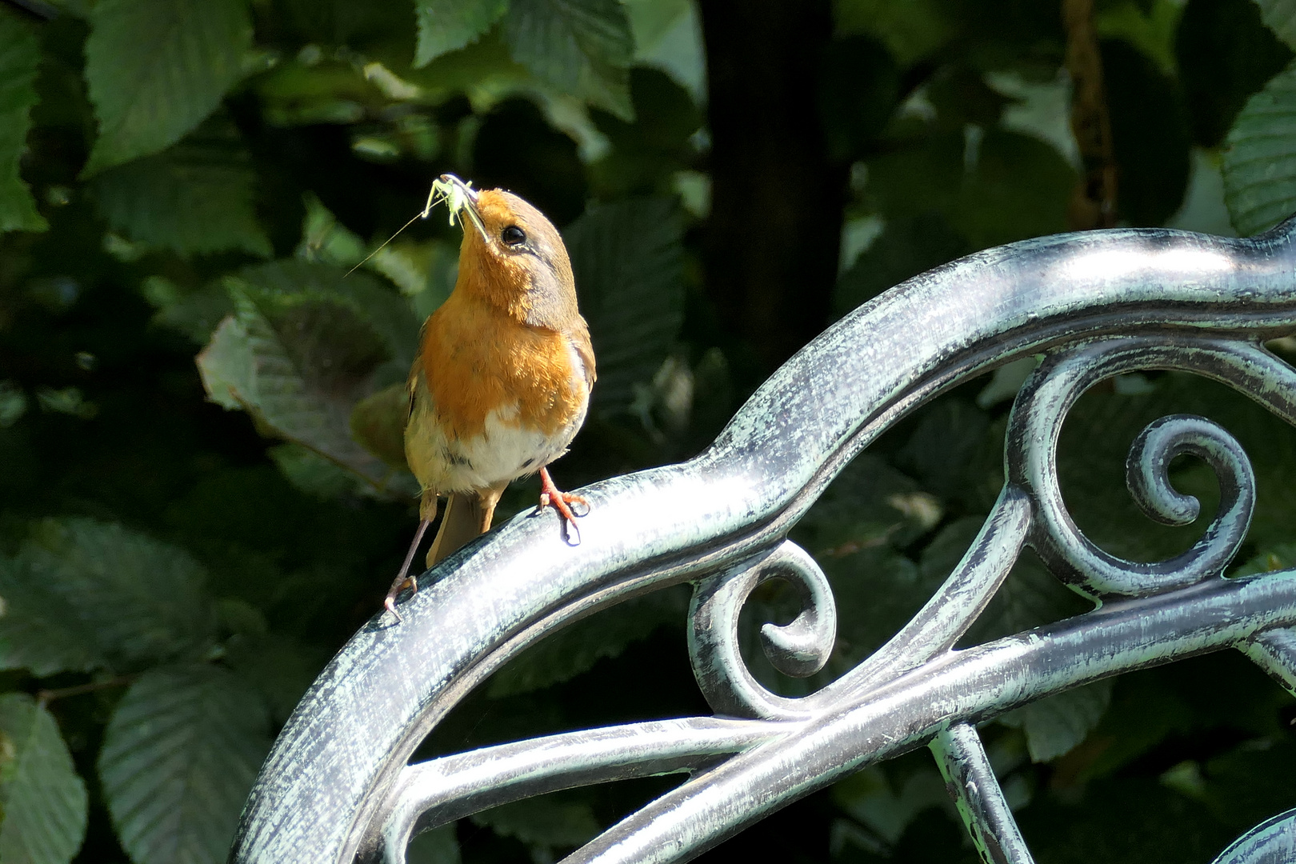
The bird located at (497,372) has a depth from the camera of 22.5 in.
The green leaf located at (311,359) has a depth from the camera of 25.5 in.
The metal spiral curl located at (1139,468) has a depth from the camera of 21.0 in.
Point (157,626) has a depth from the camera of 25.6 in.
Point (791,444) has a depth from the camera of 20.3 in.
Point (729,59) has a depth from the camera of 34.3 in.
